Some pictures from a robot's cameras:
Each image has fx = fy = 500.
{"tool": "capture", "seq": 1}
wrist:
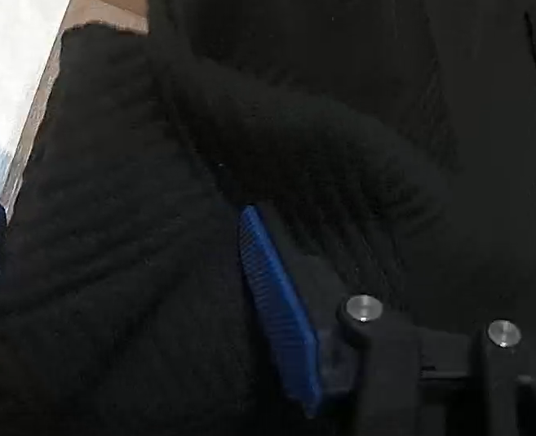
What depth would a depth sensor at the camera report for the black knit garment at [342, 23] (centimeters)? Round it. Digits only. 24
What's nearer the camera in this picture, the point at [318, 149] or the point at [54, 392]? point at [54, 392]
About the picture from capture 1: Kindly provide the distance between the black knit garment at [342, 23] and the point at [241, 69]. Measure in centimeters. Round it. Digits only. 8
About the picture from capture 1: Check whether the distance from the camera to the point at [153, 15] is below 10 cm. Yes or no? No
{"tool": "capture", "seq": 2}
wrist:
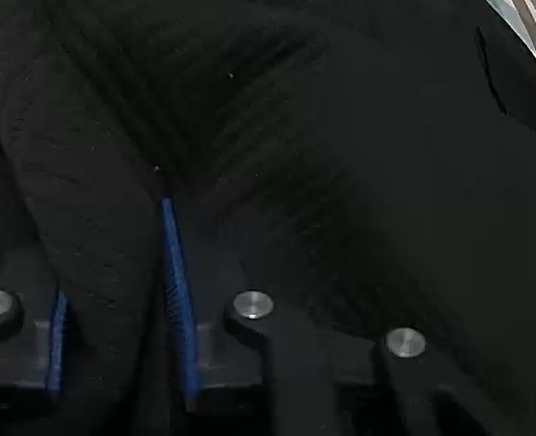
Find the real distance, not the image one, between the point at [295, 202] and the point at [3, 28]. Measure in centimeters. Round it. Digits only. 11
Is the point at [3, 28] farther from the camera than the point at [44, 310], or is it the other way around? point at [3, 28]
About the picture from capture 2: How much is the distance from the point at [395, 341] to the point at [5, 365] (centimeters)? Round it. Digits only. 6
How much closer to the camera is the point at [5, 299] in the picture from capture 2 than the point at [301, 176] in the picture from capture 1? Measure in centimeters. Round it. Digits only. 10
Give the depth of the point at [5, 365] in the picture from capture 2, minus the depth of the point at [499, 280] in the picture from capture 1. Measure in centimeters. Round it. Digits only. -17
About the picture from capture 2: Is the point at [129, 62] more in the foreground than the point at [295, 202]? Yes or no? Yes
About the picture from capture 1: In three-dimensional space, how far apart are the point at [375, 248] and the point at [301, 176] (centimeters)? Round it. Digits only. 4
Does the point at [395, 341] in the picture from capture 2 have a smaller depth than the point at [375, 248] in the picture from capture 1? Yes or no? Yes
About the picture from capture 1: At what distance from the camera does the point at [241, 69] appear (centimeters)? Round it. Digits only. 18
